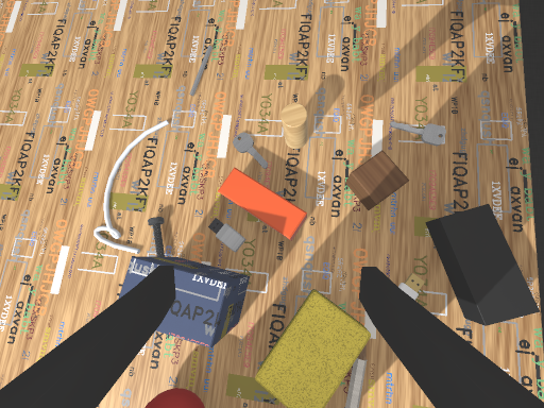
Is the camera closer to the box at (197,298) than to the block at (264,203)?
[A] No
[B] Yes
[B] Yes
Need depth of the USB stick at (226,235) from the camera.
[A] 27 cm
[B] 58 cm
[A] 27 cm
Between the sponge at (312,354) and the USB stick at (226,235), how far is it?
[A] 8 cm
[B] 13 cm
[B] 13 cm
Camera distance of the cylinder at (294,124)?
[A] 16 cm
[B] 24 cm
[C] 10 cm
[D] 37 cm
[B] 24 cm
